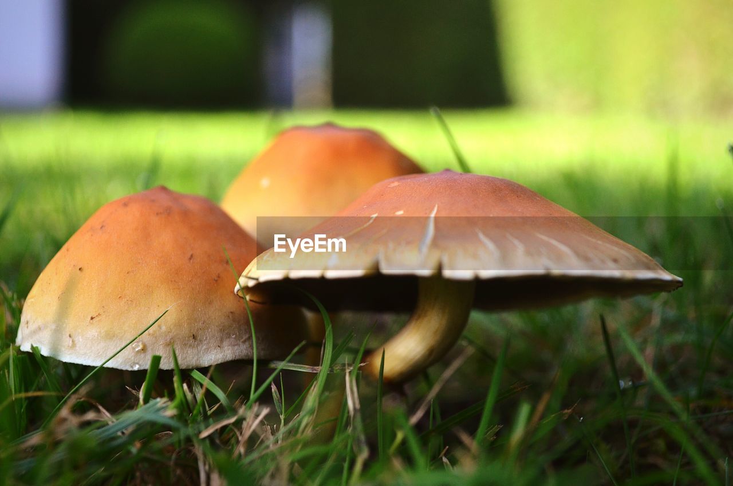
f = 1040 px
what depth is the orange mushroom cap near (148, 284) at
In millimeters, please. It's about 153 millimeters away.
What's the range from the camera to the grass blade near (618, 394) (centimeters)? Depth: 15.4 centimeters.
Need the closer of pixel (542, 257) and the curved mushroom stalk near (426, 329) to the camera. Pixel (542, 257) is nearer the lens.
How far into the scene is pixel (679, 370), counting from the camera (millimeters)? Depth: 203 millimeters.
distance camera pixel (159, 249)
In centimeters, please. It's about 15.7 centimeters away.
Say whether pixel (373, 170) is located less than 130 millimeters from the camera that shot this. no
